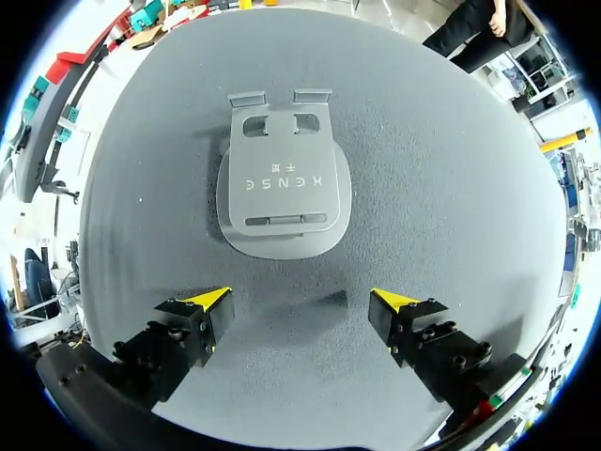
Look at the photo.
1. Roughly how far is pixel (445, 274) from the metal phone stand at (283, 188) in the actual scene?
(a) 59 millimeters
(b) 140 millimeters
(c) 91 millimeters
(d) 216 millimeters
b
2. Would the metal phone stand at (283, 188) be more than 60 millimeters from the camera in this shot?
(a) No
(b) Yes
b
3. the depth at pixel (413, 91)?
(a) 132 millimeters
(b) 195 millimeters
a
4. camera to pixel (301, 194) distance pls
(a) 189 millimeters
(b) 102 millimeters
b
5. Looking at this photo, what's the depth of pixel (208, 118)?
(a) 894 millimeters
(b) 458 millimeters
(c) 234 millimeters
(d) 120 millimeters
d
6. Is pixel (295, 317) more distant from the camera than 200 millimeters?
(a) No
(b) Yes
a
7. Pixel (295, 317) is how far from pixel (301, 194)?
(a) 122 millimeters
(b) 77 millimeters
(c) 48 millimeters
b
